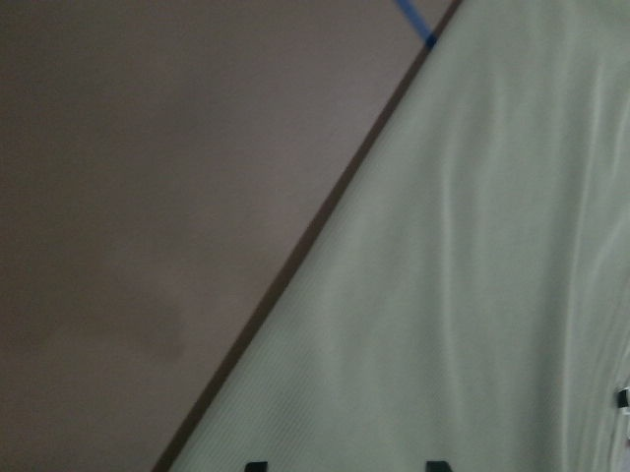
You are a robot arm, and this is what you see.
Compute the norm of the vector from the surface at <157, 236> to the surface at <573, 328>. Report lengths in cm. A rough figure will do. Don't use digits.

thirty centimetres

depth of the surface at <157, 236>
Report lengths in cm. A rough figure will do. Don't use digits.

nineteen centimetres

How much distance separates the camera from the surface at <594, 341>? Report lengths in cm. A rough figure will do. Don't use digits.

thirty-five centimetres

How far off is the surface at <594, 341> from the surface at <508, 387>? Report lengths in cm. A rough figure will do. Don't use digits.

ten centimetres

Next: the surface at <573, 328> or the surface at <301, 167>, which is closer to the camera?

the surface at <301, 167>

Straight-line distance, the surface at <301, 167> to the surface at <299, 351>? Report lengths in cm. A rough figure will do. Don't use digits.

nine centimetres

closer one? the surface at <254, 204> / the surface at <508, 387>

the surface at <254, 204>

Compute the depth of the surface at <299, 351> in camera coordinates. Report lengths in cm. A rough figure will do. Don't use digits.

twenty-two centimetres

